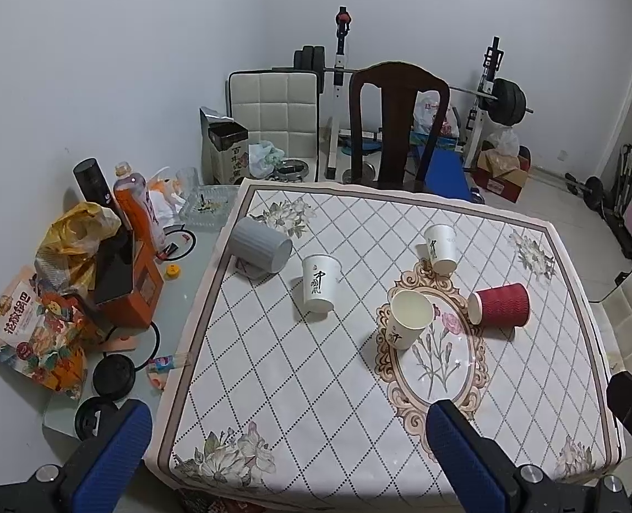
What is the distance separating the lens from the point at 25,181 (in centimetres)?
41.7

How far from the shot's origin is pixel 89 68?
0.52 meters

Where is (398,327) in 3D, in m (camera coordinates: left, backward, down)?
(-0.131, -0.510, 0.108)

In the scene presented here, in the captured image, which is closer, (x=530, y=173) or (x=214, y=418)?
(x=214, y=418)

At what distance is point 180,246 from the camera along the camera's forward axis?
2.383 feet

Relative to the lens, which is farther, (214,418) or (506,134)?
(506,134)

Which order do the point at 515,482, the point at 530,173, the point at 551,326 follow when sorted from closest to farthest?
the point at 515,482
the point at 551,326
the point at 530,173

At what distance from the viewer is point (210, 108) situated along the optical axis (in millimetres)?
1241

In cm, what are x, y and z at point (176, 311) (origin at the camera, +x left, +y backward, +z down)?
(26.8, -60.7, 10.2)

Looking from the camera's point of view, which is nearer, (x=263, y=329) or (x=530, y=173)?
(x=263, y=329)

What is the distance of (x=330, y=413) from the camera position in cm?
48.1

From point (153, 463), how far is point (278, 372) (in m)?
0.26

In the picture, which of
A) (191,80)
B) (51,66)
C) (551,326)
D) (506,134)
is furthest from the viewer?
(506,134)

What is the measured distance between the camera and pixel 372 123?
2.48 meters

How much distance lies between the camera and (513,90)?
174.4cm

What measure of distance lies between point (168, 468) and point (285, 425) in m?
0.20

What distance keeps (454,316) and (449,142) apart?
185.0 cm

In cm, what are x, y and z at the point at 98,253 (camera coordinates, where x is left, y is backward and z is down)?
(39.9, -53.3, -1.8)

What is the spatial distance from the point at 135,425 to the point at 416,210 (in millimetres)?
827

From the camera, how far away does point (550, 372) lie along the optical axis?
0.53m

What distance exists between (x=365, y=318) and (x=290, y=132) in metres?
1.15

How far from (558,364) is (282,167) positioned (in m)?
1.28

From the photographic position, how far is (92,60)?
1.713ft
